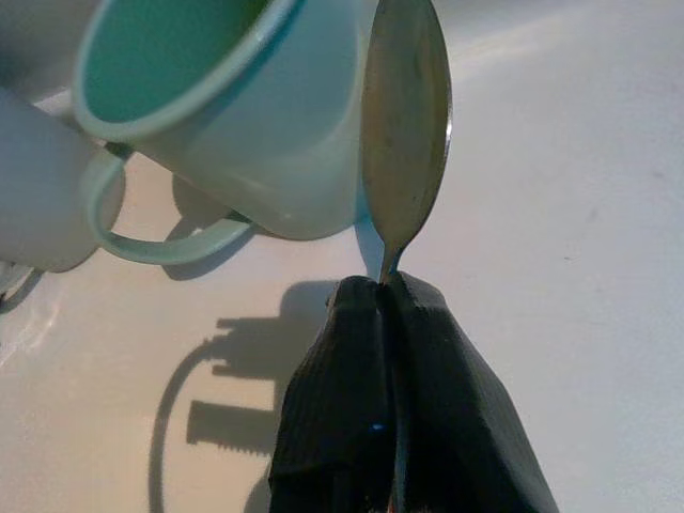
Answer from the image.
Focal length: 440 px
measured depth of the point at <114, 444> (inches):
7.3
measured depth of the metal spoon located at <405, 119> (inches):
4.2
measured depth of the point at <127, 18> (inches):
5.3
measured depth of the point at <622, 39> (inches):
5.5
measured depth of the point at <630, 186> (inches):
5.0
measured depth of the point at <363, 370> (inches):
2.6
